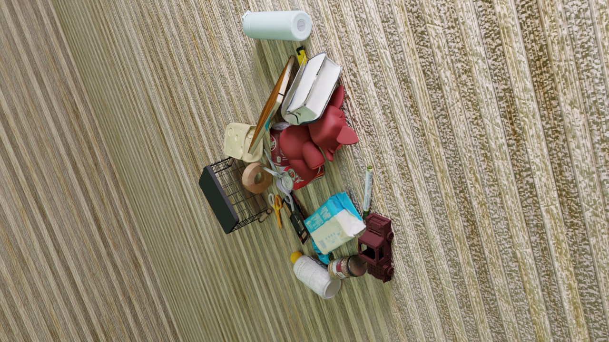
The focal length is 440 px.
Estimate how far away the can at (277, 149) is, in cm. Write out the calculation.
Opposite edges: (281, 122), (281, 170)
Physical size parallel to the image plane ≈ 13.2 cm
Size in pixels = 170 − 122 = 48 px
Depth = focal length × physical size / size in pixels = 440 × 13.2 / 48 = 121.0 cm
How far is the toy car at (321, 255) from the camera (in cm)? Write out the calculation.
Opposite edges: (311, 239), (332, 255)
Physical size parallel to the image plane ≈ 7.7 cm
Size in pixels = √((332 − 311)² + (255 − 239)²) = 26 px
Depth = focal length × physical size / size in pixels = 440 × 7.7 / 26 = 130.3 cm
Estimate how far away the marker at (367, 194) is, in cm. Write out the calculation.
Opposite edges: (369, 165), (365, 217)
Physical size parallel to the image plane ≈ 12.3 cm
Size in pixels = √((369 − 365)² + (217 − 165)²) = 52 px
Depth = focal length × physical size / size in pixels = 440 × 12.3 / 52 = 104.1 cm
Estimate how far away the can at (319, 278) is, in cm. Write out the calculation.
Opposite edges: (290, 256), (337, 292)
Physical size parallel to the image plane ≈ 17.1 cm
Size in pixels = √((337 − 290)² + (292 − 256)²) = 59 px
Depth = focal length × physical size / size in pixels = 440 × 17.1 / 59 = 127.5 cm
